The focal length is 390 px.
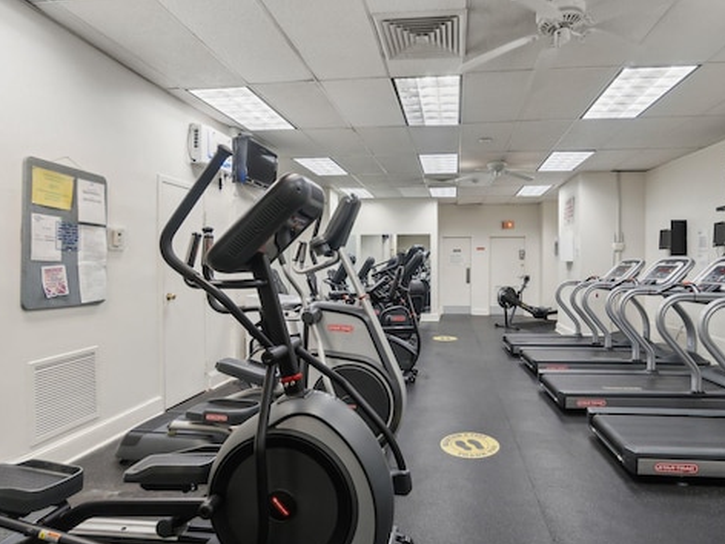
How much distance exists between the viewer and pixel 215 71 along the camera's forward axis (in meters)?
3.29

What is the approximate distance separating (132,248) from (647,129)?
532cm

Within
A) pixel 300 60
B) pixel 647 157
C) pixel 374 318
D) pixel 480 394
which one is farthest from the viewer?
pixel 647 157

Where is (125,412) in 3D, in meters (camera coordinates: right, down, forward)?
(-1.78, 1.08, 3.23)

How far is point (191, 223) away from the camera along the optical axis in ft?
13.3

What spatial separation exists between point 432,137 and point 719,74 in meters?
2.72

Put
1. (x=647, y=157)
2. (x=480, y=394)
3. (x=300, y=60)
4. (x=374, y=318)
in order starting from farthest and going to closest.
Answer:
1. (x=647, y=157)
2. (x=480, y=394)
3. (x=300, y=60)
4. (x=374, y=318)

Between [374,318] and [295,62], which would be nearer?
[374,318]

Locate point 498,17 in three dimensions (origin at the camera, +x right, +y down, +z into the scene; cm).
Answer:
(87, -160, 235)

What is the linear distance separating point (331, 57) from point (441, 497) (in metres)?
3.05

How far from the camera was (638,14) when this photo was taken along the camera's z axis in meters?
2.20

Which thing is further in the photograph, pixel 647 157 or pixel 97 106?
pixel 647 157

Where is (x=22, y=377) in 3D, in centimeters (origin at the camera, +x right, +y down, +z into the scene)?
(-194, 62, 253)

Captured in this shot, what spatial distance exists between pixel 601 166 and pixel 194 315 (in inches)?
240

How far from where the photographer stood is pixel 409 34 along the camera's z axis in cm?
260

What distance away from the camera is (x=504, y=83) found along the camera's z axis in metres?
3.16

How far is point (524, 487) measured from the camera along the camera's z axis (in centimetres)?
211

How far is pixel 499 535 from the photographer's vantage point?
174cm

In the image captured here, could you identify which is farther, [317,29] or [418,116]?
[418,116]

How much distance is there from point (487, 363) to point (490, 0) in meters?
3.97

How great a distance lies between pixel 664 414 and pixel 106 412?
13.5 feet

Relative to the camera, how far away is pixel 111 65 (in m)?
3.19

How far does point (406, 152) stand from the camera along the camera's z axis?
5231mm
